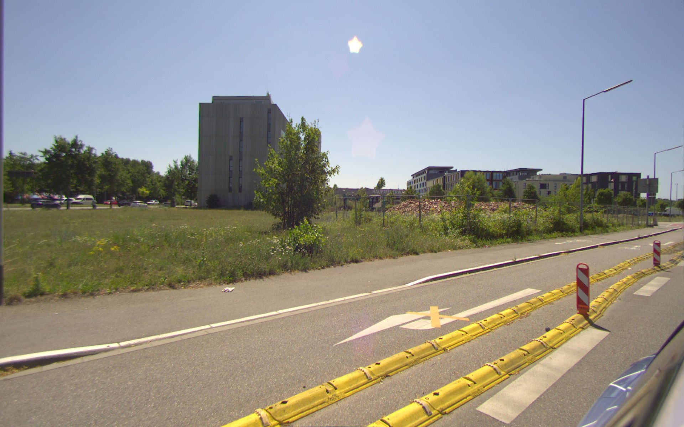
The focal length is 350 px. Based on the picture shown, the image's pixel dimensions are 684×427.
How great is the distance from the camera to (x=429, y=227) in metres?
16.7

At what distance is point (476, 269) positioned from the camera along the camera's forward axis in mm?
8803

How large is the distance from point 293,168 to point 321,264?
8.17 metres

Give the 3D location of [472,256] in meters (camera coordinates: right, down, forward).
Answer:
(4.13, 1.38, 10.79)

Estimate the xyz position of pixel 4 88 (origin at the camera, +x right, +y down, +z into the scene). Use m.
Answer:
(-4.58, -1.60, 4.86)

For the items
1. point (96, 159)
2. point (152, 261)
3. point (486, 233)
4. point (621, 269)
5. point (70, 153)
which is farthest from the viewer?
point (96, 159)

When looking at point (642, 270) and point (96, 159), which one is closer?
point (642, 270)

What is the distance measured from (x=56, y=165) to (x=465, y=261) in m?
60.7

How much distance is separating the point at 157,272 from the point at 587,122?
25.5 metres

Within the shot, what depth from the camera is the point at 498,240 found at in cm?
1496

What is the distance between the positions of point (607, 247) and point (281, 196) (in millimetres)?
14651

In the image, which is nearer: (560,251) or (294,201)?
(560,251)

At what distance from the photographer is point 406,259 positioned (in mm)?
9825

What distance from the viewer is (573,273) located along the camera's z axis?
861 cm

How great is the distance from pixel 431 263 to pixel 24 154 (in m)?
94.1

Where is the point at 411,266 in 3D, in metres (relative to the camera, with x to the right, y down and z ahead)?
(1.84, 1.36, 8.74)

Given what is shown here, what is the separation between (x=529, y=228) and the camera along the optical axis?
18.2 meters

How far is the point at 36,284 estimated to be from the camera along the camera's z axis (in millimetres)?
5328

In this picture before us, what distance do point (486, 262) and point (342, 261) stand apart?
4028 mm

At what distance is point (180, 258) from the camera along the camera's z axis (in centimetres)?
804

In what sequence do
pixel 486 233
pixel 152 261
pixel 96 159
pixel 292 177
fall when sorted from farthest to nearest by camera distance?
pixel 96 159 → pixel 292 177 → pixel 486 233 → pixel 152 261

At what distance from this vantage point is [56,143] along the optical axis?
51.2m

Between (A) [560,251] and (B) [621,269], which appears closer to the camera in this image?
(B) [621,269]
